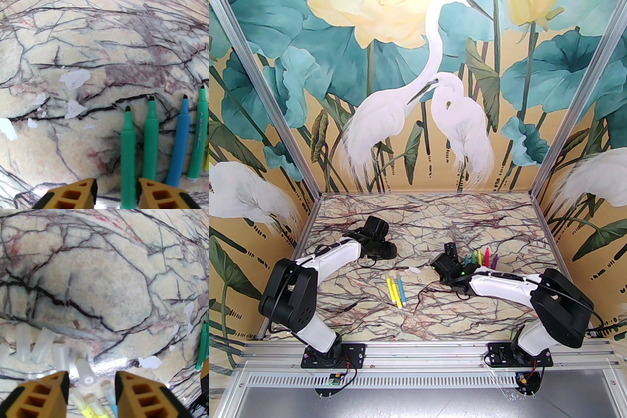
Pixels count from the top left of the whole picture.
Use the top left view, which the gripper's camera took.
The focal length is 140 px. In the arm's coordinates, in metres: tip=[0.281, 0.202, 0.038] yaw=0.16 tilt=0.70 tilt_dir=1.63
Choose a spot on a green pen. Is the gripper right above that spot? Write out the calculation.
Green pen: at (128, 147)
Spot straight below the gripper: (116, 163)
Offset right in the image ≈ 0.011 m
Offset up in the image ≈ 0.017 m
Image right, in the arm's axes = (cos(yaw), sin(yaw)) = (cos(0.16), sin(0.16)) = (0.987, 0.159)
Image up, in the arm's axes = (-sin(yaw), cos(yaw)) = (-0.159, 0.987)
Move = offset right · image right + offset up · image up = 0.011 · (0.987, 0.159) + 0.017 · (-0.159, 0.987) = (0.008, 0.019) m
Goal = tip + move = (0.281, 0.202) + (0.008, 0.019) = (0.289, 0.221) m
Distance to move = √(0.008² + 0.019²) = 0.021 m
Lined up (within 0.02 m)? 0.021 ≥ 0.02, so no
